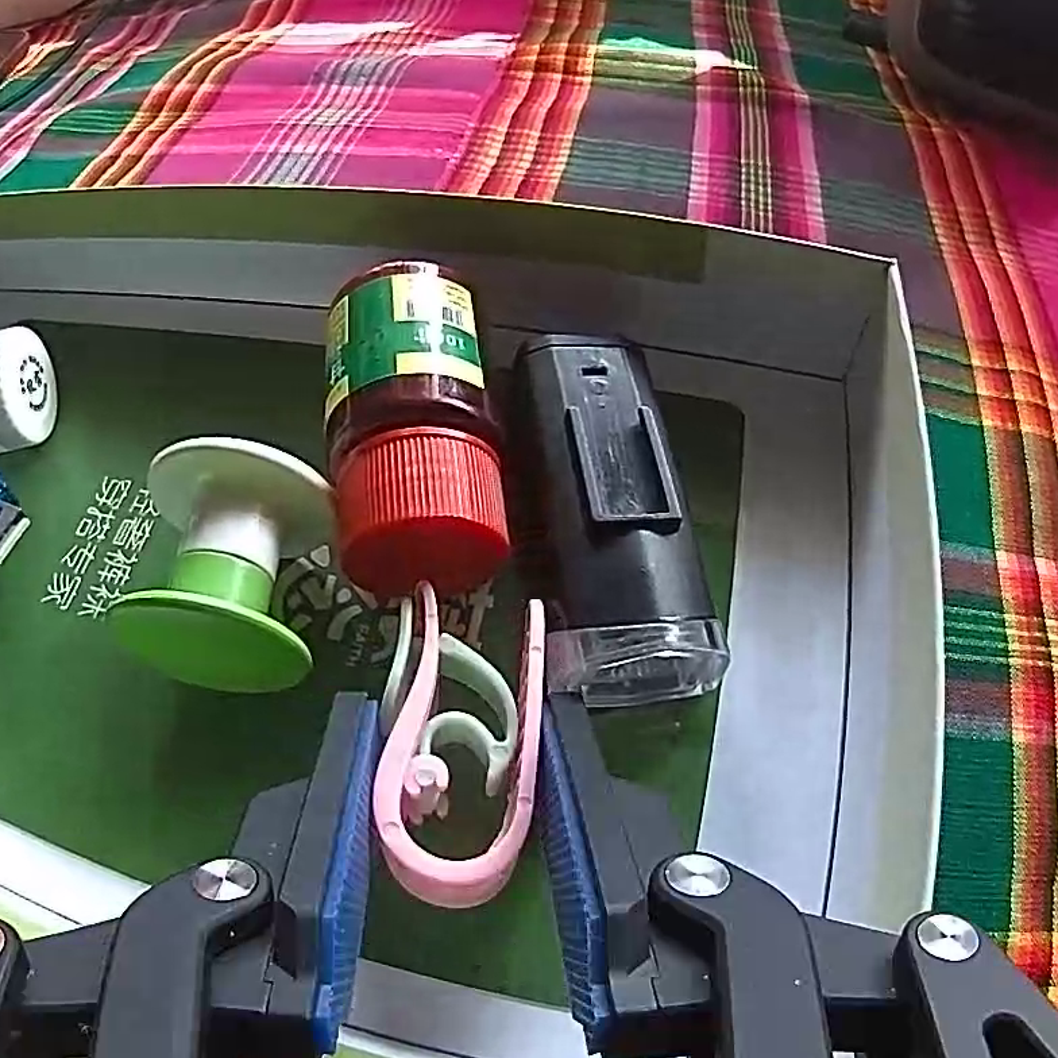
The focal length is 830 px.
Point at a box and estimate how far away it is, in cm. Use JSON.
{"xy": [779, 339], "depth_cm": 15.8}
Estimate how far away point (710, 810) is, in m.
0.12
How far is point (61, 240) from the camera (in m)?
0.19
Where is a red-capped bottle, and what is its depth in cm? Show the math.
Location: (412, 431)
Endpoints: (327, 437), (495, 421)
Size in the image = sqrt((495 - 327)^2 + (437 - 421)^2) = 169 px
Actual size: about 2.7 cm
Depth = focal length * actual size / size in the image = 830 * 2.7 / 169 = 13.3 cm
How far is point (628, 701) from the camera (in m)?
0.12
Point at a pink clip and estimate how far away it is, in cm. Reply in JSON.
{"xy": [412, 777], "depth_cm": 10.7}
